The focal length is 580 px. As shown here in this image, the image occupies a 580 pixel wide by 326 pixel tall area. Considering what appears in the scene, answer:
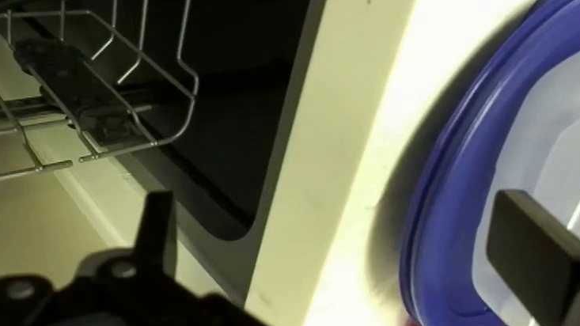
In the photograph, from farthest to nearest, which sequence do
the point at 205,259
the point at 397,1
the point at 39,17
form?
the point at 39,17 > the point at 205,259 > the point at 397,1

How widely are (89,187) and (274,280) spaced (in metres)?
0.293

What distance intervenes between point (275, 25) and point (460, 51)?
6.70 inches

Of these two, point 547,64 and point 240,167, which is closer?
point 547,64

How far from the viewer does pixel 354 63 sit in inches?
8.50

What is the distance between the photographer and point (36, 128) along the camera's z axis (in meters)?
0.399

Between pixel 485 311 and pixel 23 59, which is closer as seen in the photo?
pixel 485 311

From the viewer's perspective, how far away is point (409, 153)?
23.8 centimetres

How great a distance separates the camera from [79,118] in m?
0.414

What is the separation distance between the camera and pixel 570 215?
0.701 ft

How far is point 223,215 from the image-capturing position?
0.399m

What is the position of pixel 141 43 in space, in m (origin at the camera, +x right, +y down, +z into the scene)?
(-0.124, -0.100, 0.473)

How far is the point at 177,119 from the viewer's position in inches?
17.80

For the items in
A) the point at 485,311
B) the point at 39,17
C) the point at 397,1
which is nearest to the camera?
the point at 397,1

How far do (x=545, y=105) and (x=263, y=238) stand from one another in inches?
5.17

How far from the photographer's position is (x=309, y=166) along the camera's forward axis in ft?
0.799

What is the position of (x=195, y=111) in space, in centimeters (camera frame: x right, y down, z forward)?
(-7.2, -3.9, 43.9)

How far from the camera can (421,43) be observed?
20.7cm

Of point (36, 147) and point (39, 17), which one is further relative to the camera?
point (39, 17)

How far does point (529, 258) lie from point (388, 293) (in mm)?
150

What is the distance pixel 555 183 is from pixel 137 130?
30.2cm

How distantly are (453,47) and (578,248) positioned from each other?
10.3 cm

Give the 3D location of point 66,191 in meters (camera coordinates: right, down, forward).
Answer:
(-0.217, 0.028, 0.545)
